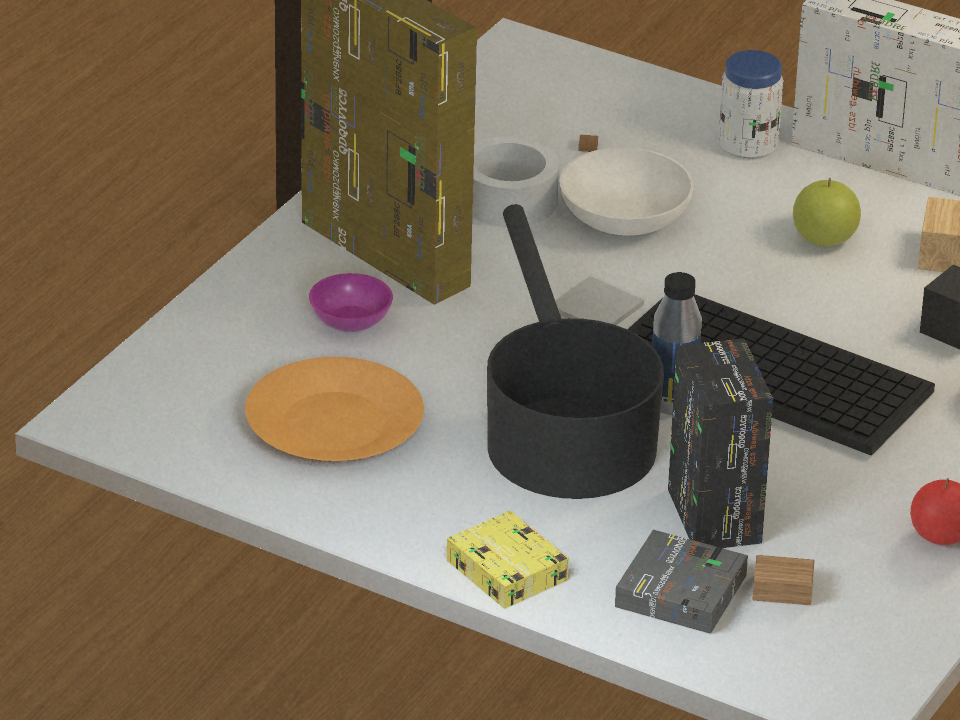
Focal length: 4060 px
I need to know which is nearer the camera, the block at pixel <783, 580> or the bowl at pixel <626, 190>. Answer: The block.
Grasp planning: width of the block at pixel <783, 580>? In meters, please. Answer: 0.05m.
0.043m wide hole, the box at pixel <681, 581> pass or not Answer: No.
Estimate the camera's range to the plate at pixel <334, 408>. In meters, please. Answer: 3.99m.
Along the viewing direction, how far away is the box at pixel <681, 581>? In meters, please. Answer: 3.74m.
